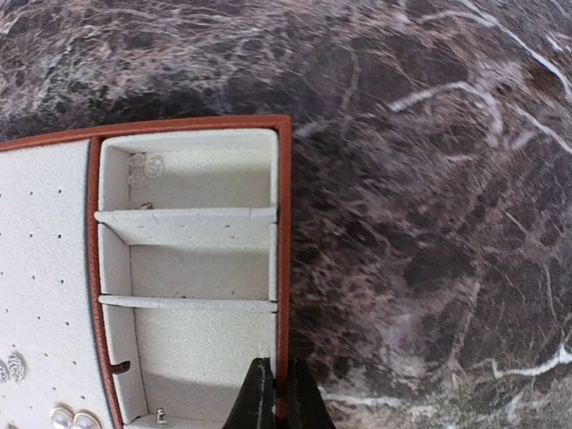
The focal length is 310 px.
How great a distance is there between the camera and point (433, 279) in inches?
4.18

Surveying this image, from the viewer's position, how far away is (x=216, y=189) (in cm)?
9.5

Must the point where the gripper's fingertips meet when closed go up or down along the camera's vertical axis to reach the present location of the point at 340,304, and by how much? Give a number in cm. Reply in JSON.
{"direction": "up", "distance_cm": 2.0}

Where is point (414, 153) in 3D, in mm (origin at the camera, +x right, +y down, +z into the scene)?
(51, -23, 106)

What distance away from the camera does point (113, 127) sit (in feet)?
0.269

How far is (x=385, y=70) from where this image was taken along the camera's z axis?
10.6 centimetres

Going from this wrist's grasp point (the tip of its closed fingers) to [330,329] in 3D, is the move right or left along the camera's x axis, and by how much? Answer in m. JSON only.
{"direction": "right", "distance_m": 0.019}

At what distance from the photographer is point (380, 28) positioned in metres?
0.106

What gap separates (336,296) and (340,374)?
0.032m

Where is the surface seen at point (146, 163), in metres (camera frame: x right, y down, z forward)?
(-0.043, -0.017, 0.094)

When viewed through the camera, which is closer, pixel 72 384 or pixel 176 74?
pixel 72 384

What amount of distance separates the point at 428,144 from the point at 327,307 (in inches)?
2.86

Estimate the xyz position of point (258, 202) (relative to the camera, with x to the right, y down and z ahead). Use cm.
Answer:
(-0.6, -0.4, 9.6)

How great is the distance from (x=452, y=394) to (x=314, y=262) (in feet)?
0.304

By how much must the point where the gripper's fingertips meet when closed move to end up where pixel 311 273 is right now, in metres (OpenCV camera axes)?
(0.011, -0.032, 0.012)

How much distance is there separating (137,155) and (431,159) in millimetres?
106

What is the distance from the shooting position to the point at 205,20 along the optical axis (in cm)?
10.5

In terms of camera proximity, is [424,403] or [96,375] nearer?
[96,375]

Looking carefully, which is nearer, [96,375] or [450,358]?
[96,375]

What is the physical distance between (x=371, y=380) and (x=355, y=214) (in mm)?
67

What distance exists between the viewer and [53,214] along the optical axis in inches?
3.21

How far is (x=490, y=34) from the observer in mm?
107

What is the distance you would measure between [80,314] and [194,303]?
0.039 m

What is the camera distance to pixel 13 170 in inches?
3.23

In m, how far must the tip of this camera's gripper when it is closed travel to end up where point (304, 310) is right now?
0.023
